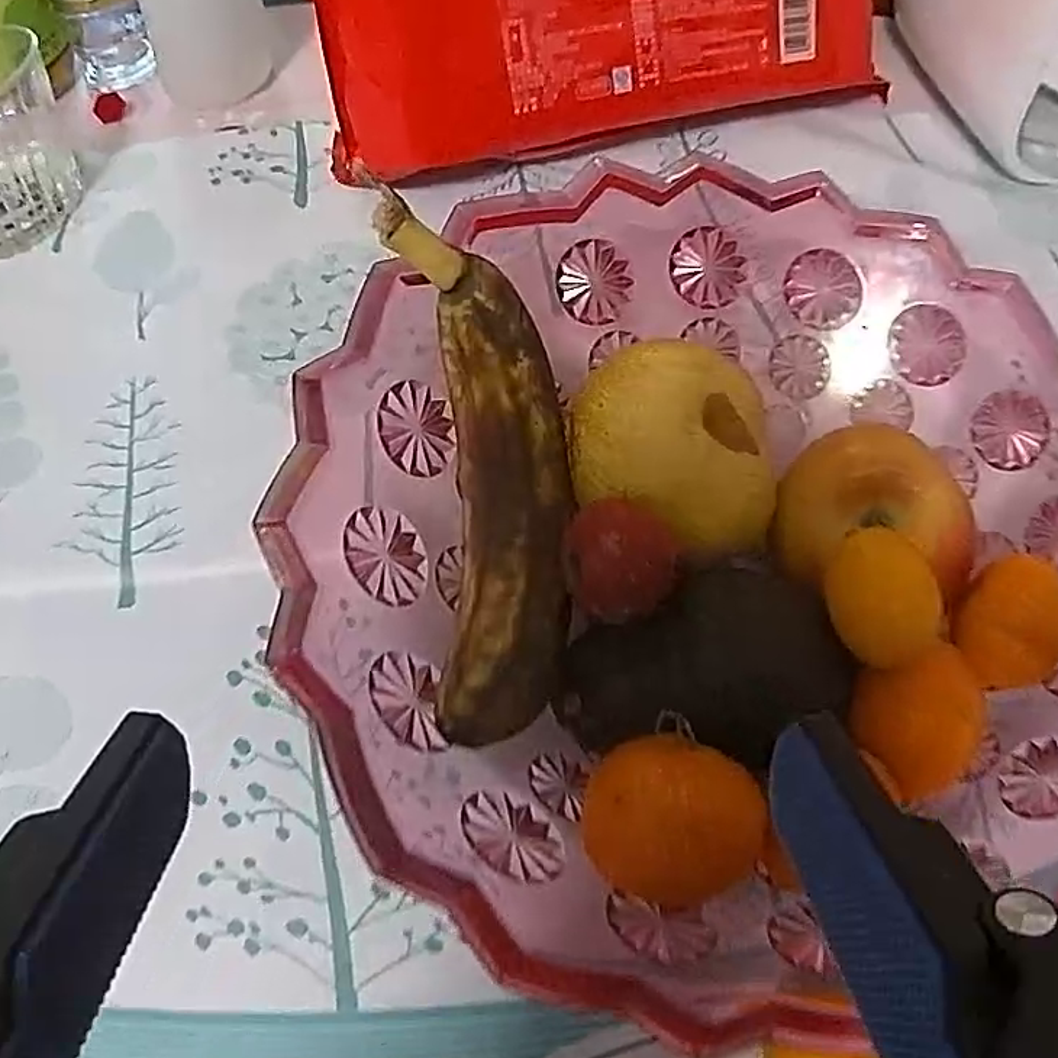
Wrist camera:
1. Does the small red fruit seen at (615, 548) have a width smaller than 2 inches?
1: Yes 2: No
1
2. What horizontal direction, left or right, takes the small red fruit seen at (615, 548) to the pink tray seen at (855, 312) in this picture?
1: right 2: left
1
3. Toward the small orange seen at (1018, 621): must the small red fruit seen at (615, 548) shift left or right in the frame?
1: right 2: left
1
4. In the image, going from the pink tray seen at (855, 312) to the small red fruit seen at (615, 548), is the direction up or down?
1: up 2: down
2
